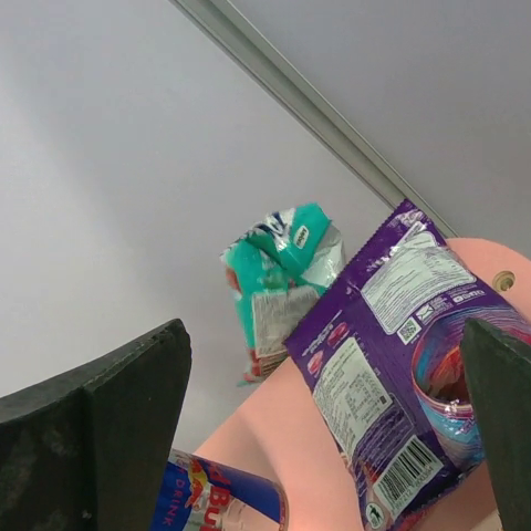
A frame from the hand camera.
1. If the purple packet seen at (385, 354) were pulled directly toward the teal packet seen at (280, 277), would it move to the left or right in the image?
left
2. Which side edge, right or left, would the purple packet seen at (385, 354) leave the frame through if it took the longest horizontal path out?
left
